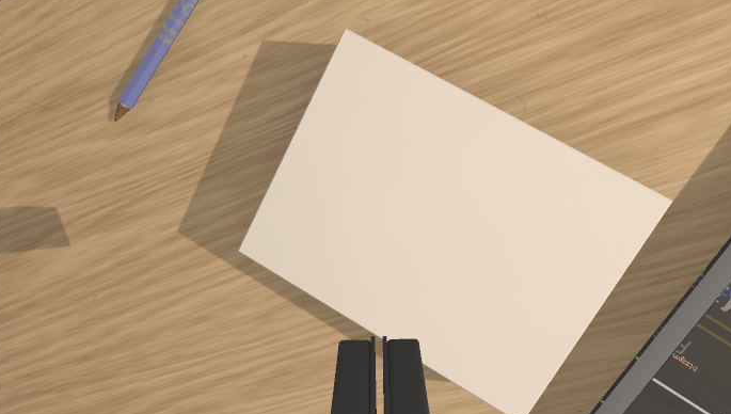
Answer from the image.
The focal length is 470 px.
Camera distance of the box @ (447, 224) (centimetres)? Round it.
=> 22 cm.
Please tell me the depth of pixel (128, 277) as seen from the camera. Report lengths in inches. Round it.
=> 12 in.
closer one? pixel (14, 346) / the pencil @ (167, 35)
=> The pencil @ (167, 35).
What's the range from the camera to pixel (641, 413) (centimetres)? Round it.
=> 21 cm.
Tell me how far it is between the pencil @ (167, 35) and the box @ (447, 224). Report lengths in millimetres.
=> 191 mm.
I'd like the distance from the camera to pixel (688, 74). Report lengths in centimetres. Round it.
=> 22 cm.
